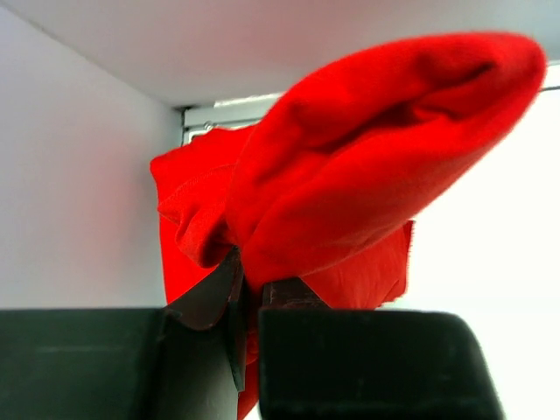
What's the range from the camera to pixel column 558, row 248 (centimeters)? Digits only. 29.4
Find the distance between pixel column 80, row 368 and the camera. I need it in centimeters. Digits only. 3.1
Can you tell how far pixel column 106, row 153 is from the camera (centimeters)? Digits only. 35.7
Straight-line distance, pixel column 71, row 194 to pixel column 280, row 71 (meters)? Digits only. 0.241
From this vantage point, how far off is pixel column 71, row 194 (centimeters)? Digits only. 31.7
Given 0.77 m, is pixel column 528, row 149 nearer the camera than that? yes
